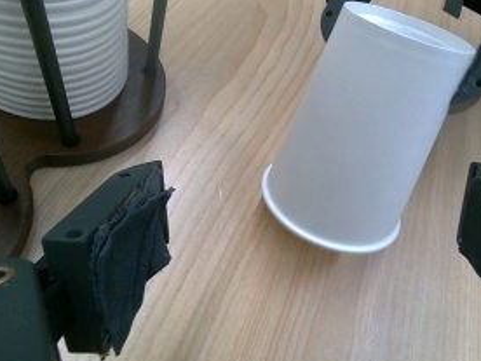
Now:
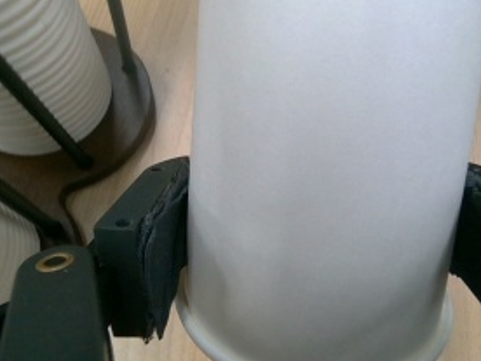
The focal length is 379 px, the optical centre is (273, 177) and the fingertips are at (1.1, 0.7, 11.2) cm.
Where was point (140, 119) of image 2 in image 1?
[142, 120]
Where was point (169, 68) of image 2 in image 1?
[187, 87]
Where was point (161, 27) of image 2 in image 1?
[192, 50]
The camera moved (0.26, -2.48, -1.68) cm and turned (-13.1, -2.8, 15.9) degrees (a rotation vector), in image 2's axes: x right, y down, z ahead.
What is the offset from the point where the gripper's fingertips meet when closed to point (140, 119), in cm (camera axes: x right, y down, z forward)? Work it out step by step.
Match in image 1: (142, 120)
Lens distortion: small
Corrected for the turn = (142, 120) rotated by (13.1, 2.8, -15.9) degrees = (133, 68)
Parallax in y = 68 − 119 = -51 px
Pixels from centre = 68 − 177 = -109 px
Depth = (focal length × move down − pixels from centre × move ahead) / parallax = (379 × (-2.48) − (-109) × (-1.68)) / (-51) = (-939.92 − 183.12) / (-51) = -1123.04 / (-51) = 22.0 cm
Right of the camera = (x − centre x) × depth / focal length = (140 − 273) × 22.0 / 379 = -7.7 cm
Down from the camera = (y − centre y) × depth / focal length = (119 − 177) × 22.0 / 379 = -3.4 cm
From the fingertips = (right, down, depth) − fingertips = (-7.7, -3.4, 22.0) − (1.1, 0.7, 11.2) = (-8.8, -4.1, 10.8) cm
If I closed now, would that point be between the fingertips? no
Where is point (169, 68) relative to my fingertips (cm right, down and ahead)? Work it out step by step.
Match in image 1: (187, 87)
Lens distortion: small
Corrected for the turn = (187, 87) rotated by (13.1, 2.8, -15.9) degrees = (165, 19)
Parallax in y = 19 − 68 = -49 px
Pixels from centre = 19 − 177 = -158 px
Depth = (focal length × move down − pixels from centre × move ahead) / parallax = (379 × (-2.48) − (-158) × (-1.68)) / (-49) = (-939.92 − 265.44) / (-49) = -1205.36 / (-49) = 24.6 cm
Right of the camera = (x − centre x) × depth / focal length = (169 − 273) × 24.6 / 379 = -6.8 cm
Down from the camera = (y − centre y) × depth / focal length = (68 − 177) × 24.6 / 379 = -7.1 cm
From the fingertips = (right, down, depth) − fingertips = (-6.8, -7.1, 24.6) − (1.1, 0.7, 11.2) = (-7.9, -7.8, 13.4) cm
If I closed now, would that point be between the fingertips? no
